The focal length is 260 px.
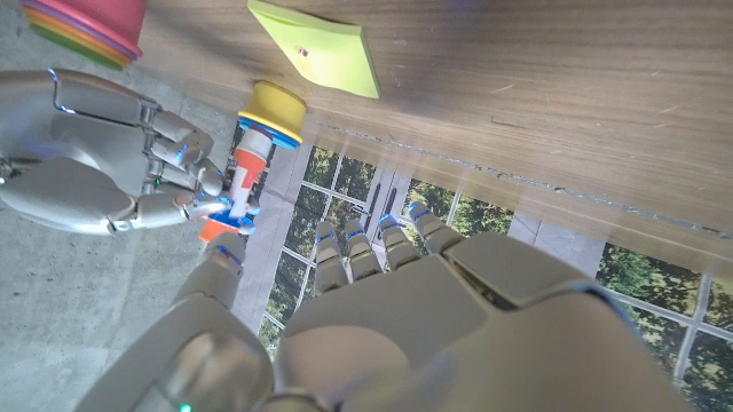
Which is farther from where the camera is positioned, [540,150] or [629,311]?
[629,311]

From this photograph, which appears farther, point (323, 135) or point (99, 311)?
point (99, 311)

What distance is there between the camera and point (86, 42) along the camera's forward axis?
18.7 centimetres

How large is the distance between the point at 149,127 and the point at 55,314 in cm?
88.1

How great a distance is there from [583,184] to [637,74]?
169 millimetres

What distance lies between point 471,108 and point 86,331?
1.152m

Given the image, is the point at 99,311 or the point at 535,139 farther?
the point at 99,311

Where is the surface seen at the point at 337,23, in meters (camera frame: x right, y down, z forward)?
(-0.013, -0.099, 0.147)

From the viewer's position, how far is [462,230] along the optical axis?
560 mm

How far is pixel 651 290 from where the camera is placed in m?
0.423

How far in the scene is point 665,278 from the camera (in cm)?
41.8

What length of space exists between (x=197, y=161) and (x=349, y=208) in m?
0.484

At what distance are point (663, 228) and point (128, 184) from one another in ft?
1.685

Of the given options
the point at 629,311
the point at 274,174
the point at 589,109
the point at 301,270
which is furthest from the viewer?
the point at 274,174

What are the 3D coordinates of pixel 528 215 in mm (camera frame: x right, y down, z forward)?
(327, 7, 499)

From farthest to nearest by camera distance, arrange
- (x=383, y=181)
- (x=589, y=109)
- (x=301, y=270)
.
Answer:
(x=301, y=270)
(x=383, y=181)
(x=589, y=109)

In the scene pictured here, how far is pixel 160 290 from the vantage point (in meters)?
0.909

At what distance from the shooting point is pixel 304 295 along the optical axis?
2.390 ft

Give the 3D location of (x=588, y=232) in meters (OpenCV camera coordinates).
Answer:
(0.382, 0.032, 0.431)

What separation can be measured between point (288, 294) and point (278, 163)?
1.251 ft

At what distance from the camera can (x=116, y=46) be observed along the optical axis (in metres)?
0.198

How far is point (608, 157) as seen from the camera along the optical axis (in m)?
0.174

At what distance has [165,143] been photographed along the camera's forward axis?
0.728 feet
